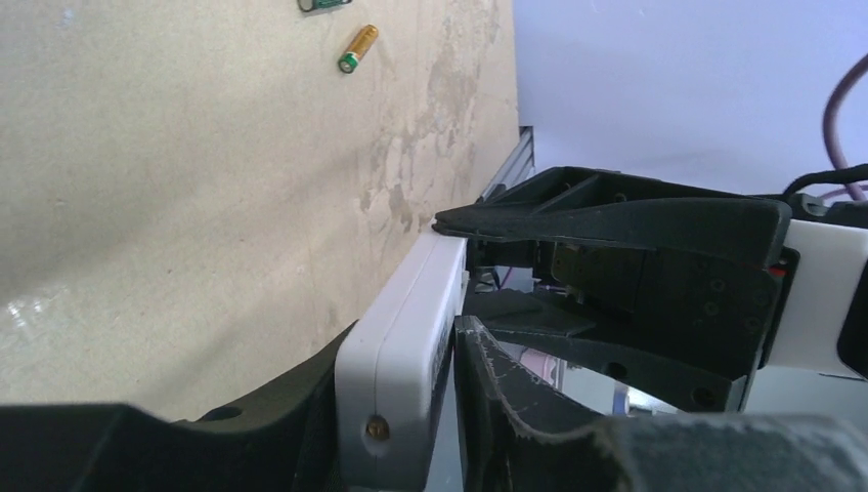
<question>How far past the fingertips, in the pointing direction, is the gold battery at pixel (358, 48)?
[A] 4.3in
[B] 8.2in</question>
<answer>[B] 8.2in</answer>
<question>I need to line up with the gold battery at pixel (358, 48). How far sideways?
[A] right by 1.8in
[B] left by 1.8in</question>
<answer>[B] left by 1.8in</answer>
